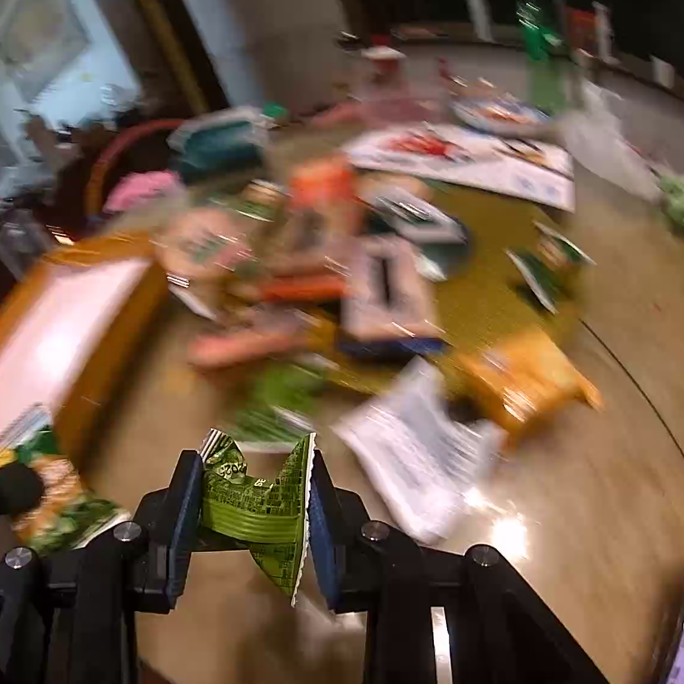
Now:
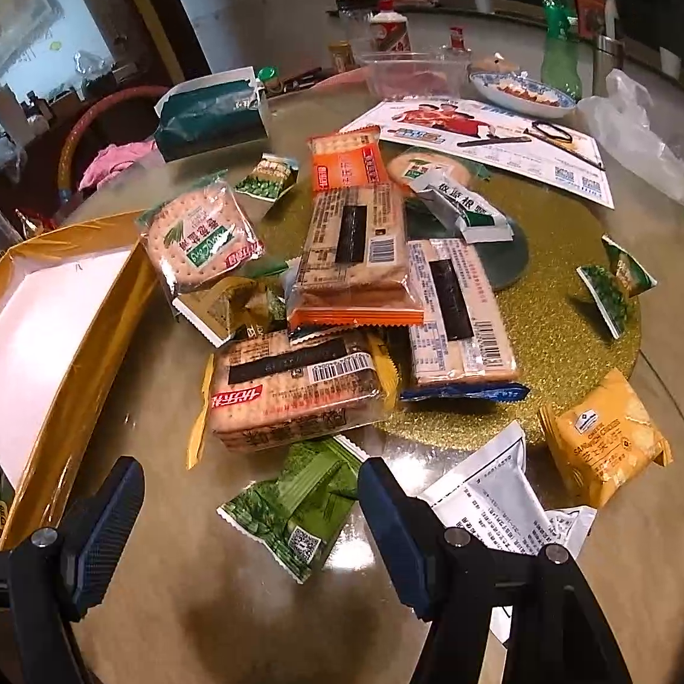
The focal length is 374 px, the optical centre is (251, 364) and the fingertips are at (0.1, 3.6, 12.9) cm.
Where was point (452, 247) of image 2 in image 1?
[393, 243]
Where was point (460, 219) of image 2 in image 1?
[407, 224]
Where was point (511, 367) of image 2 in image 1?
[427, 324]
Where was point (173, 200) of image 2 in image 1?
[187, 218]
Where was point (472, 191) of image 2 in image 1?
[425, 202]
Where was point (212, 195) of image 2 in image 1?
[219, 214]
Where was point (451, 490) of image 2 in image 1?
[370, 417]
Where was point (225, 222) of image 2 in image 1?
[227, 235]
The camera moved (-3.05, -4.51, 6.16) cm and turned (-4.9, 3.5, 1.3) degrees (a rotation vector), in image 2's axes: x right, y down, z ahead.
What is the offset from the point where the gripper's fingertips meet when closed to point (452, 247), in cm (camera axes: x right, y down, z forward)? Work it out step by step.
Same point in image 1: (393, 243)
Lens distortion: too large to triangulate
Depth by eye ≈ 19.7 cm
Right of the camera ≈ 12.3 cm
Down from the camera ≈ -7.2 cm
From the fingertips = (right, down, depth) − fingertips = (12.3, -7.2, 19.7) − (0.1, 3.6, 12.9) = (12.2, -10.8, 6.8) cm
Between the fingers? no
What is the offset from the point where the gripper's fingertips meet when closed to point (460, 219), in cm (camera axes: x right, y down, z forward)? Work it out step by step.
Same point in image 1: (407, 224)
Lens distortion: too large to triangulate
Depth by eye ≈ 19.7 cm
Right of the camera ≈ 13.3 cm
Down from the camera ≈ -9.2 cm
From the fingertips = (right, down, depth) − fingertips = (13.3, -9.2, 19.7) − (0.1, 3.6, 12.9) = (13.2, -12.8, 6.8) cm
Between the fingers? no
